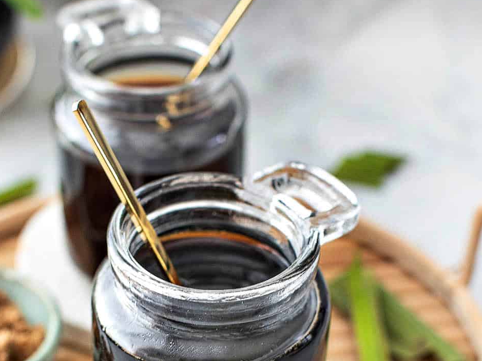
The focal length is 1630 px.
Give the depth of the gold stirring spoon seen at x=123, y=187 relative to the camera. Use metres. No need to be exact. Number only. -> 0.52
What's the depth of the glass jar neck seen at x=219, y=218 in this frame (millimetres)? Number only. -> 555
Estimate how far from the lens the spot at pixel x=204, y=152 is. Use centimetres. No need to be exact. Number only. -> 64
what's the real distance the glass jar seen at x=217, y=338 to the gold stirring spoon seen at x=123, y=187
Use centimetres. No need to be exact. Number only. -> 6
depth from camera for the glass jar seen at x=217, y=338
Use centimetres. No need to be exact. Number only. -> 52
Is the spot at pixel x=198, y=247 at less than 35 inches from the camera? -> yes
